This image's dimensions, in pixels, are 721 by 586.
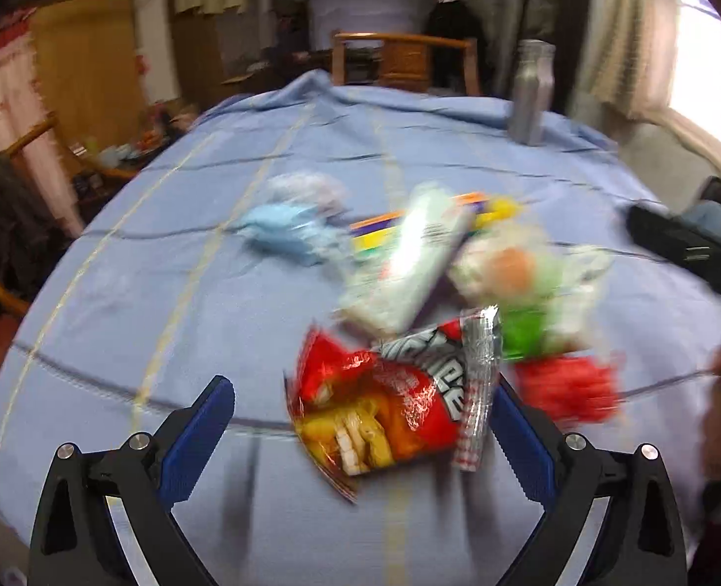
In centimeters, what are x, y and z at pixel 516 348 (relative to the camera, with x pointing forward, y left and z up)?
(14.0, -8.0, -2.8)

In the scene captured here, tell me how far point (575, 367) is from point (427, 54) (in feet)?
4.088

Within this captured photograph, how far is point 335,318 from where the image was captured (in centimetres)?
19.0

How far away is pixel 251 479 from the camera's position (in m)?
0.122

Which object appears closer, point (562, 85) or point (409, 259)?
point (409, 259)

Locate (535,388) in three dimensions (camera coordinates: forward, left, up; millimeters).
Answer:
(122, -83, -45)

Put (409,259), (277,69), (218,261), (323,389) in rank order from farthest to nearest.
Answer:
(277,69) > (218,261) > (409,259) > (323,389)

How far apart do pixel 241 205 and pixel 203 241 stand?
0.200 ft

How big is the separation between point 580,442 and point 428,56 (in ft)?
4.228

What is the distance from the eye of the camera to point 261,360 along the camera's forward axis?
16.8 cm

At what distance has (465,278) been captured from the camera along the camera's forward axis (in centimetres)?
15.9

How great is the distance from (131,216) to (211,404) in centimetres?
31.7

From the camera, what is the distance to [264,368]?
0.165 metres

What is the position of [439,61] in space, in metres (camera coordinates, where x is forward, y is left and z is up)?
(2.018, -0.691, 2.009)

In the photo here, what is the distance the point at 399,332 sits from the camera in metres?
0.160

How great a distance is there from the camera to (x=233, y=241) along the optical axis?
0.242 meters

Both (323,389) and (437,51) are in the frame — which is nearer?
(323,389)

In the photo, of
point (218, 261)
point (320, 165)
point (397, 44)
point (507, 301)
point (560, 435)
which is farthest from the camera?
point (397, 44)

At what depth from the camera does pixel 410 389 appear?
0.108 meters

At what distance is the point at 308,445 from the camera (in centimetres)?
11.9

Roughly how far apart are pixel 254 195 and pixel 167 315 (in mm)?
162

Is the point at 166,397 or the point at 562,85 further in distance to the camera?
the point at 562,85

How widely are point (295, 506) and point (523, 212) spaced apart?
1.061 feet
